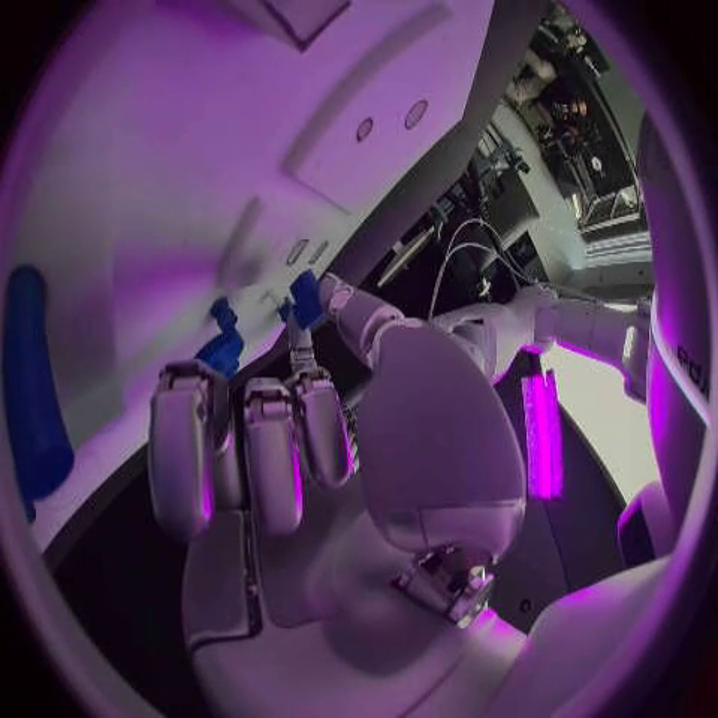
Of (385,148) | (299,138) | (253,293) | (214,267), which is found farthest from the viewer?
(253,293)

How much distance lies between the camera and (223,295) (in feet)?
0.381

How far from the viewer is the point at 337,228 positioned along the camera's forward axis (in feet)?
0.573

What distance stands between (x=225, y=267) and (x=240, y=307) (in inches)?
2.17

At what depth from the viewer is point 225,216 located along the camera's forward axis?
0.233ft

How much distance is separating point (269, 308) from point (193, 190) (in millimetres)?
158

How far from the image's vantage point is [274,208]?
9.2 cm

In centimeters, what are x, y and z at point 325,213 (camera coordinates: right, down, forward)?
(-2.1, -8.8, 13.6)

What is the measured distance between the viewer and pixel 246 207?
7.7cm

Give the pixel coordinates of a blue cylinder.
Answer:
(30, 392)

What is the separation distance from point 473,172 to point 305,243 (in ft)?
2.004

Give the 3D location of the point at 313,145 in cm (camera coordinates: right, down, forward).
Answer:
(-1.9, -8.1, 7.4)

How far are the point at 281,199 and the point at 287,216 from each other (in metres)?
0.014

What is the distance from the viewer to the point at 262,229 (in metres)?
0.095

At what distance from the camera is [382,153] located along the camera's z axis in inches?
4.57

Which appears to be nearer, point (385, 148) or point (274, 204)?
point (274, 204)

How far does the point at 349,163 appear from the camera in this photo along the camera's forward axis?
0.102 m

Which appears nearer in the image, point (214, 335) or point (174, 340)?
point (174, 340)
